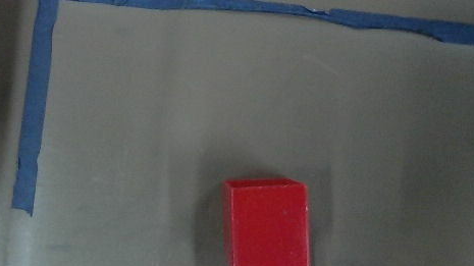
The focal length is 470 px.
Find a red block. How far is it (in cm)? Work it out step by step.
Position in the image: (266, 210)
Endpoints: (227, 251), (307, 249)
Apparent size = sqrt((307 - 227)^2 + (251 - 249)^2) = 80 px
Real size: about 3.2 cm
Distance from the camera = focal length * real size / apparent size = 470 * 3.2 / 80 = 18.8 cm
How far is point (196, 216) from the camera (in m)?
0.220
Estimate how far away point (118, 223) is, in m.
0.220
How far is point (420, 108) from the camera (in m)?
0.220
